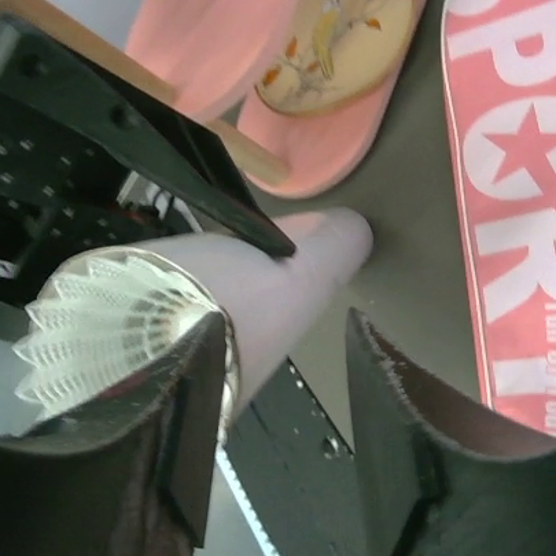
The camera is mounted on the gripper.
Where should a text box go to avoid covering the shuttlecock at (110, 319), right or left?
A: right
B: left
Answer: A
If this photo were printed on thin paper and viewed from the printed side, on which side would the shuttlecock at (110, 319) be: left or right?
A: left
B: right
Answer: A
